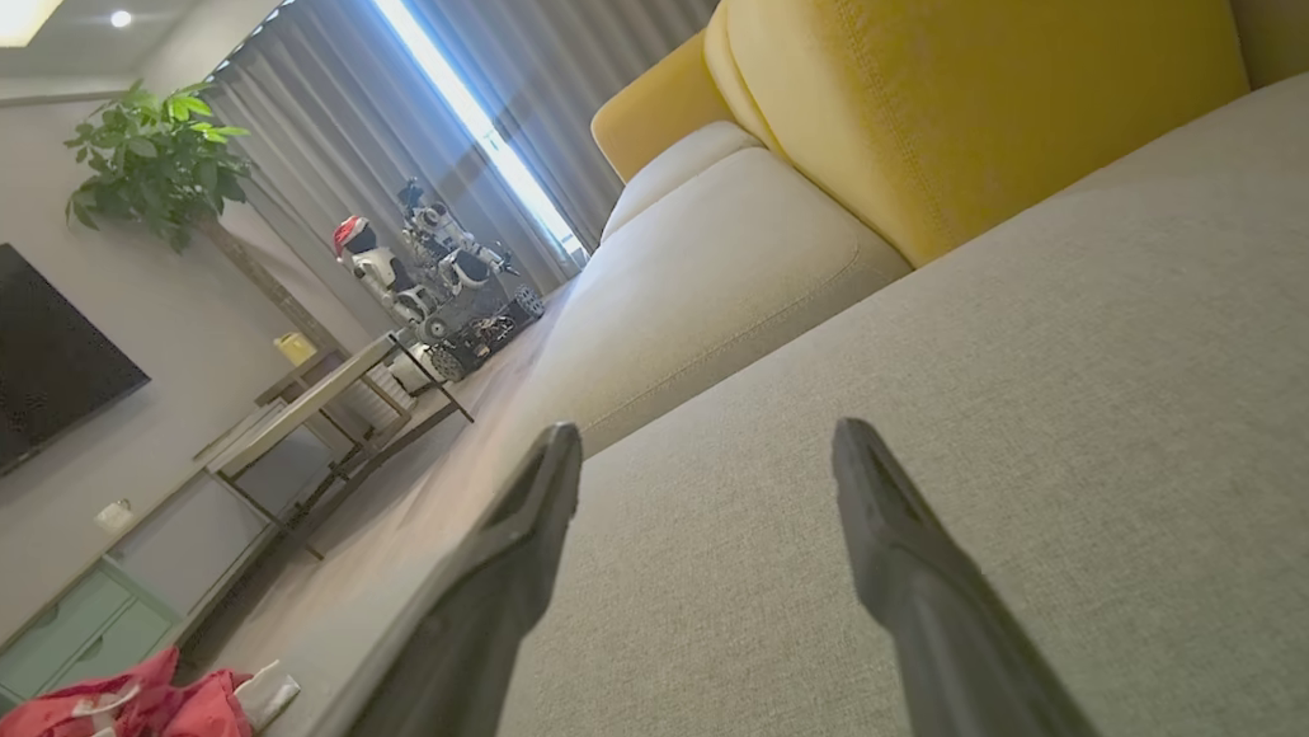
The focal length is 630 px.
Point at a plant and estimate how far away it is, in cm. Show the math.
Pixel: (169, 173)
Edges: (152, 233), (160, 99)
Apparent size = √((160 - 152)² + (233 - 99)²) = 134 px
True size ≈ 62.8 cm
Depth = focal length · true size / apparent size = 630 · 62.8 / 134 = 295.3 cm
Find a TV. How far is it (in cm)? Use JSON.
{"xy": [5, 367], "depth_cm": 212.7}
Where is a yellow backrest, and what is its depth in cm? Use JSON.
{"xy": [970, 31], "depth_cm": 49.3}
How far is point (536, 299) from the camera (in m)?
3.639
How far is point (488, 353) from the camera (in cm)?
347.2
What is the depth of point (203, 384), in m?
2.846
